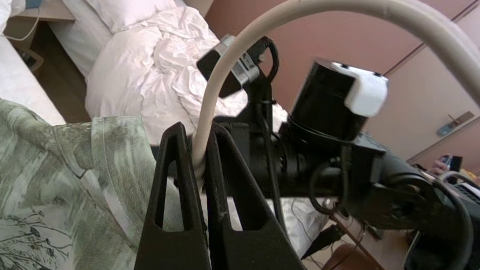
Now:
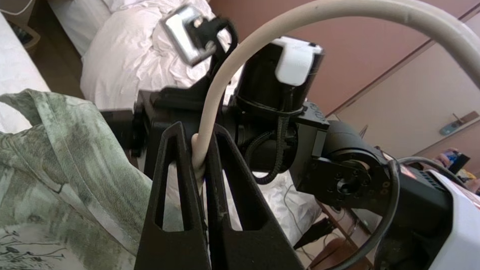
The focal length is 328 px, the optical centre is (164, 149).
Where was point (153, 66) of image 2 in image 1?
[156, 84]
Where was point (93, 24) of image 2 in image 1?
[95, 45]
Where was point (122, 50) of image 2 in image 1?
[125, 69]
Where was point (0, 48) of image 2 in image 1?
[9, 73]
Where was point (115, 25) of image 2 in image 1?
[118, 46]
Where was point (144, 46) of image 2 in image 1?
[146, 64]
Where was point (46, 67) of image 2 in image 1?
[49, 88]
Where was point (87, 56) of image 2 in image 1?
[90, 76]
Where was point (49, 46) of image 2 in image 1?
[51, 67]
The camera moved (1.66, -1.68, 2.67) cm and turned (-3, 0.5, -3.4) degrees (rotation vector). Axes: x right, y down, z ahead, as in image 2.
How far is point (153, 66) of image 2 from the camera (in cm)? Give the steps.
Same point in image 1: (156, 84)
Lens distortion: small
Without the rotation = (156, 84) rotated by (3, -0.5, 3.4) degrees = (157, 65)
Disparity in x = 157 − 153 = 4 px, too small to triangulate
Depth by eye ≈ 138.3 cm
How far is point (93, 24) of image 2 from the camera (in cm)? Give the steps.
Same point in image 1: (95, 45)
Lens distortion: small
Without the rotation = (95, 45) rotated by (3, -0.5, 3.4) degrees = (98, 21)
Disparity in x = 98 − 93 = 5 px, too small to triangulate
Depth by eye ≈ 159.3 cm
